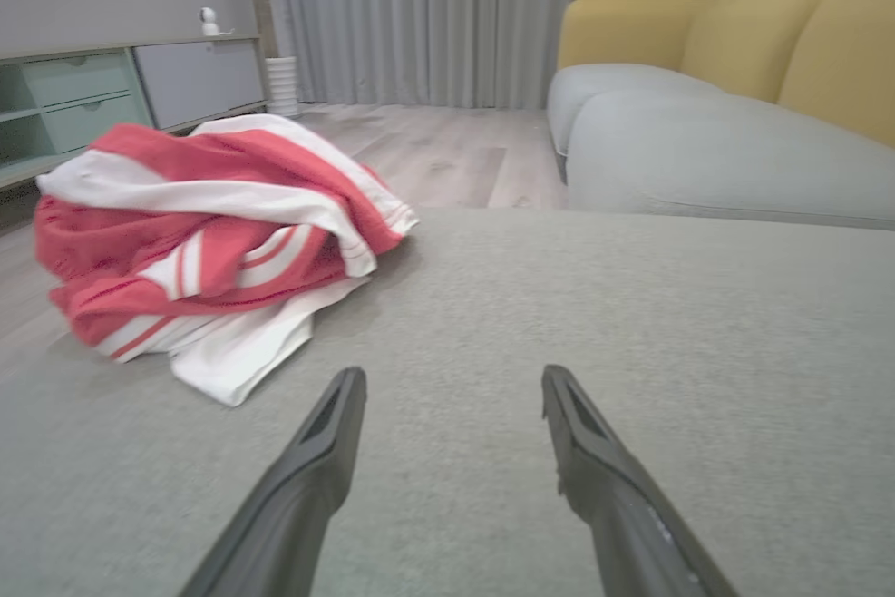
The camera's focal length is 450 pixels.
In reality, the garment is 182 mm wide.
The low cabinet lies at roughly 1371 mm from the camera.
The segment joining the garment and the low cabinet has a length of 1895 mm.
